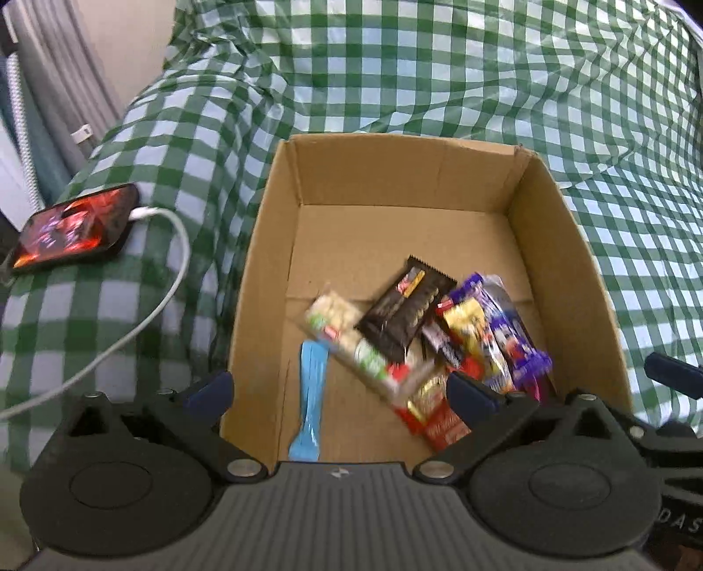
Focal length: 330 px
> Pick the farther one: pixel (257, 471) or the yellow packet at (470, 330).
yellow packet at (470, 330)
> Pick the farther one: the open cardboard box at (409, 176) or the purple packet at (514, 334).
open cardboard box
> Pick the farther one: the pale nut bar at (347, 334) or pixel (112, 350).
pale nut bar at (347, 334)
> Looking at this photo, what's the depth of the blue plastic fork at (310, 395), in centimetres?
27.1
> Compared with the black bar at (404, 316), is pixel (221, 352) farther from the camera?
yes
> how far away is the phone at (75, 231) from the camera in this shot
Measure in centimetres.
20.6
